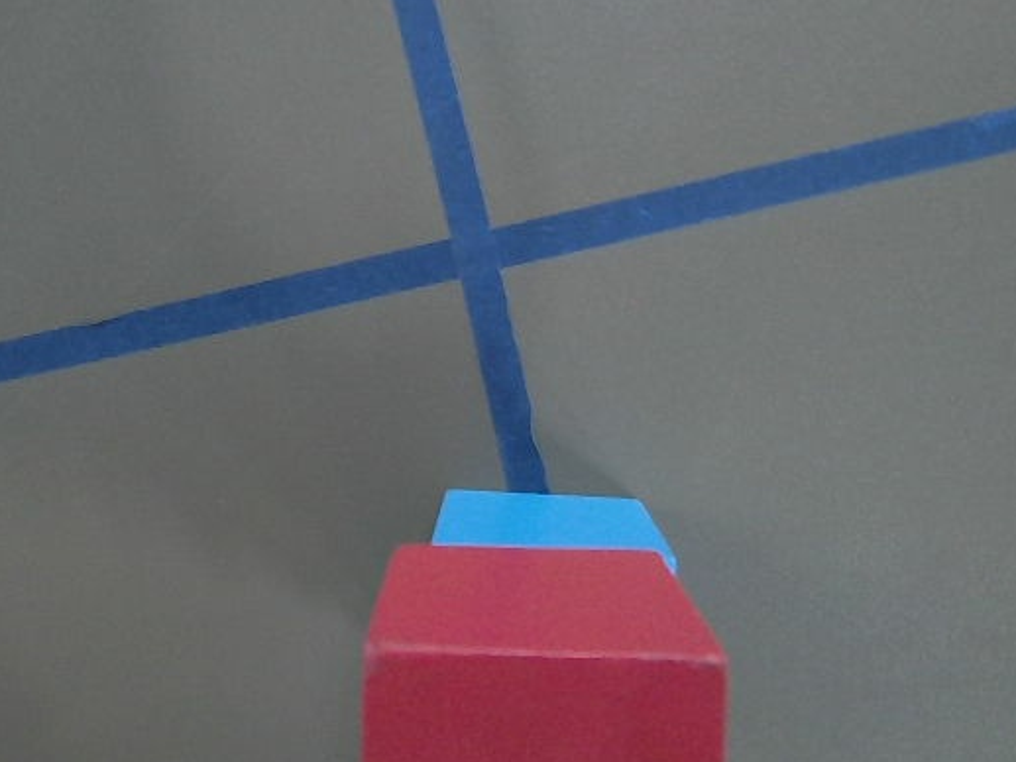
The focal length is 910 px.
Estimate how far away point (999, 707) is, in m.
0.22
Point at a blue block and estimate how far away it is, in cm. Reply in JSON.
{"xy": [478, 517], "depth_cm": 20.4}
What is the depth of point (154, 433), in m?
0.23
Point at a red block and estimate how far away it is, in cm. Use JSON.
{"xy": [535, 674], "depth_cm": 12.5}
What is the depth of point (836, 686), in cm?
22.6
